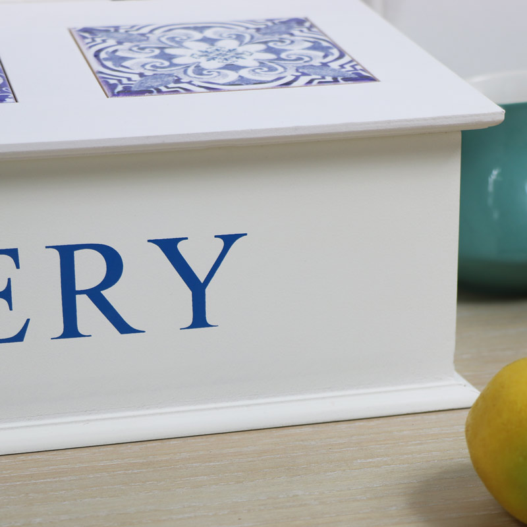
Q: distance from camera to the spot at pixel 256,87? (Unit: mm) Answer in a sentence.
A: The depth of the spot at pixel 256,87 is 452 mm.
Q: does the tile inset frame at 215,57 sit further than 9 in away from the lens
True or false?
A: true
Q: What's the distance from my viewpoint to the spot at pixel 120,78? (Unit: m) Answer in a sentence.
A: Seen from the camera, the spot at pixel 120,78 lies at a depth of 0.456 m.
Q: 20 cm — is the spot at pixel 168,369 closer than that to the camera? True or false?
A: false
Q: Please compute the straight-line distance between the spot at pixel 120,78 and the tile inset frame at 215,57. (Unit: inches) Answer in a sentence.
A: The straight-line distance between the spot at pixel 120,78 and the tile inset frame at 215,57 is 1.7 in.
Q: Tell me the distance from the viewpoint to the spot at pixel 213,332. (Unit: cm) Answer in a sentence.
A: Seen from the camera, the spot at pixel 213,332 lies at a depth of 44.2 cm.
